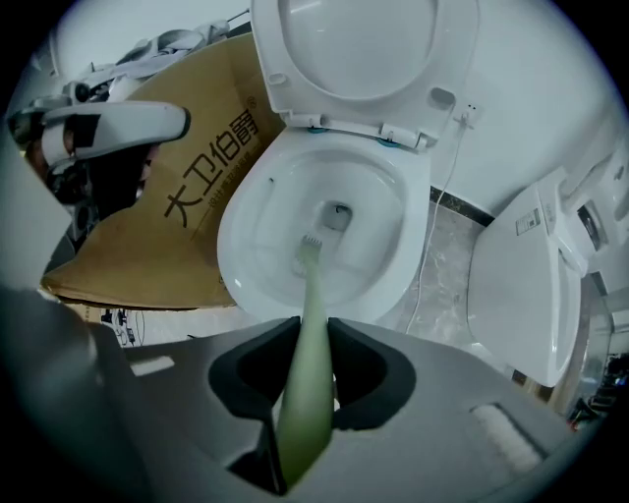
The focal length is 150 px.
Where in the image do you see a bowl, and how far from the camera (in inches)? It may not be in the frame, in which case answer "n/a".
(257, 227), 12.2 in
